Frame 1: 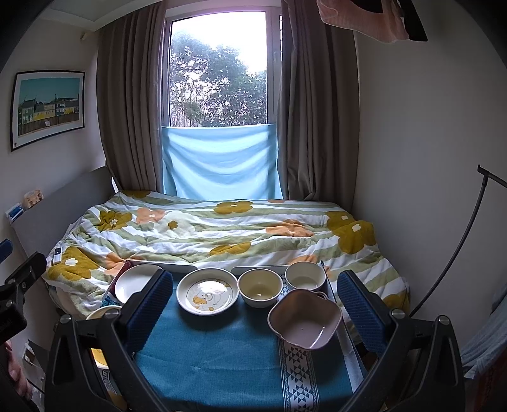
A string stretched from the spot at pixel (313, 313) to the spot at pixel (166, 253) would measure 31.1 in.
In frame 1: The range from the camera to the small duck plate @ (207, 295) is 18.9 in.
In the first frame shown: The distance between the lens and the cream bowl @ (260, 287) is 20.2 in.
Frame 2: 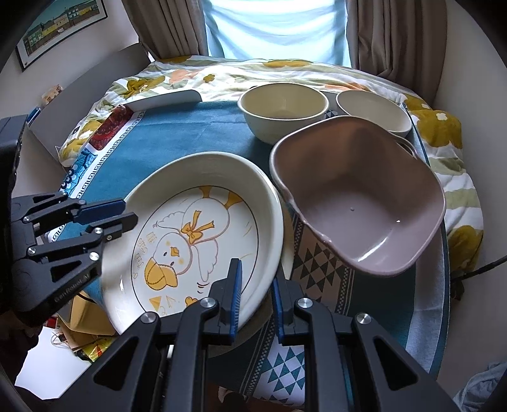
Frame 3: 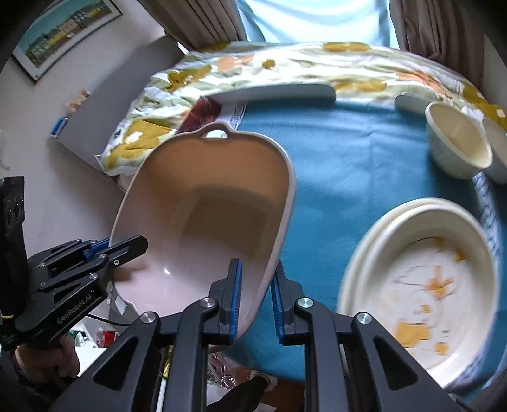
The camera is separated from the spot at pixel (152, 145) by 24.3 in.
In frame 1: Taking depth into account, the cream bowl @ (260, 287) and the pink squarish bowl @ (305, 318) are 6.0 in apart.
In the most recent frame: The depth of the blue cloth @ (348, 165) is 8.1 in.
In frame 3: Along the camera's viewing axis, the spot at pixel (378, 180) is 7.3 in out.
